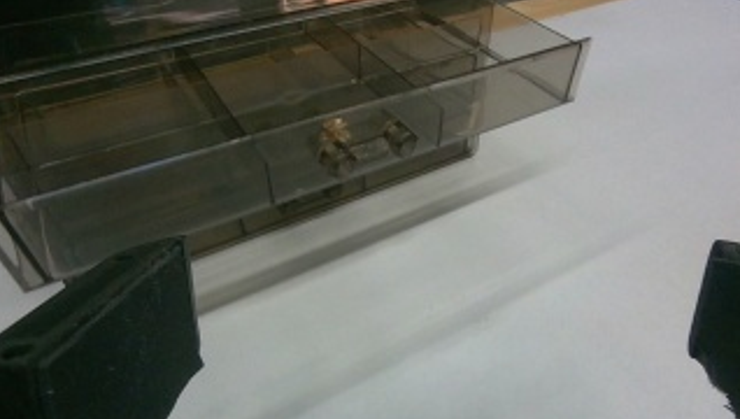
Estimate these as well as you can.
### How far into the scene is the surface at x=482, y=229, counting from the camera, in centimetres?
It's roughly 27.3 centimetres from the lens.

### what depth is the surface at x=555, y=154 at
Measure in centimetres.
That's 32.7 centimetres.

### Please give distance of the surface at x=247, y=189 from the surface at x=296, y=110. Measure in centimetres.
7.7 centimetres or so.

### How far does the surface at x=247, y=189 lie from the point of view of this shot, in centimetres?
17.3 centimetres from the camera.

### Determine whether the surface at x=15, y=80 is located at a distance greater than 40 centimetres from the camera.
no

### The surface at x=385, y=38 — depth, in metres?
Depth: 0.245 metres.

